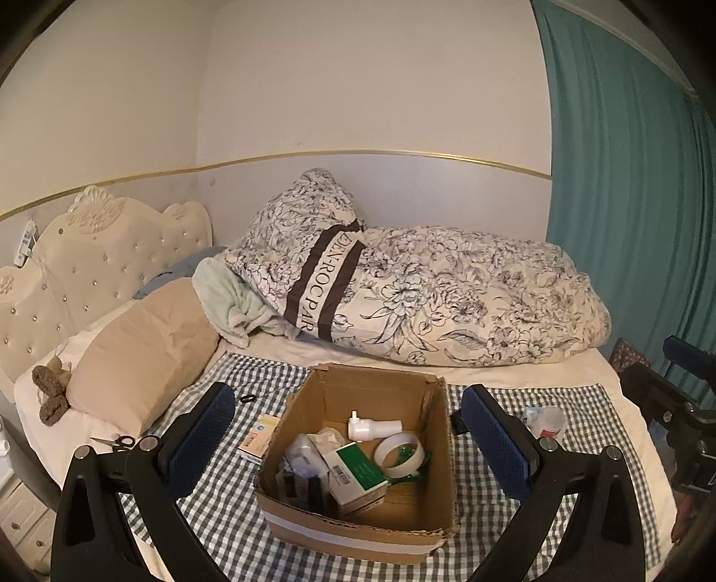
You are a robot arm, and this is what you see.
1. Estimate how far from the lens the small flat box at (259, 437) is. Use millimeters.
That's 457 millimeters.
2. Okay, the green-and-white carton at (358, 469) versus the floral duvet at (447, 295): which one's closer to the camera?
The green-and-white carton sits closer.
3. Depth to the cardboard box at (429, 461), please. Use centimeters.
38.3 centimeters or so.
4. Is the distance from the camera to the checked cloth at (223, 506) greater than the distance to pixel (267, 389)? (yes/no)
No.
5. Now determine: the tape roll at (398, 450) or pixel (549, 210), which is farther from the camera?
Pixel (549, 210), I'd say.
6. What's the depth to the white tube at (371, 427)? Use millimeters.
I'd estimate 463 millimeters.
